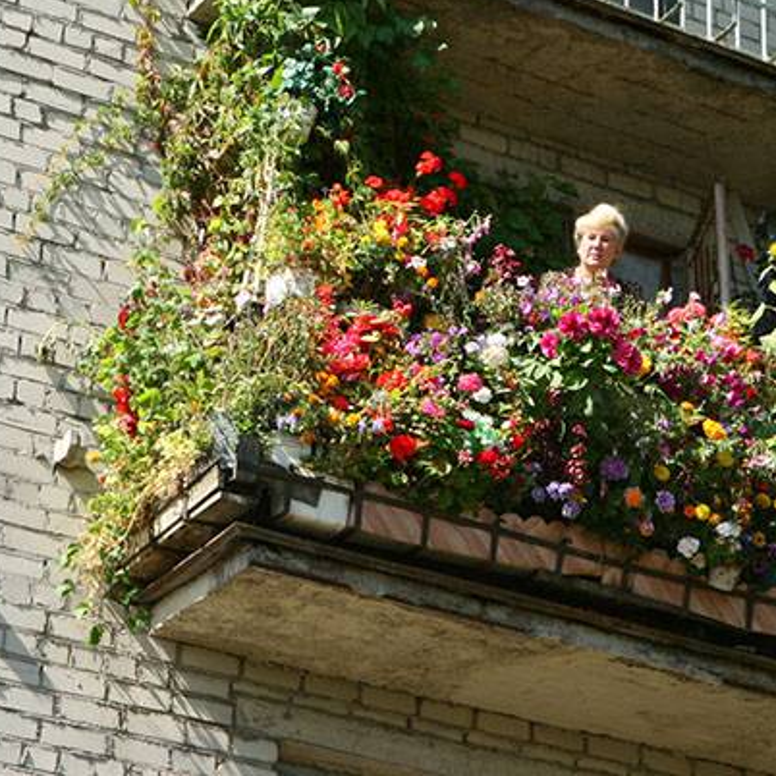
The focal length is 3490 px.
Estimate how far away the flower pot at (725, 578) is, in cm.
1115.6
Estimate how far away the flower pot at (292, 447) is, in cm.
1036.7
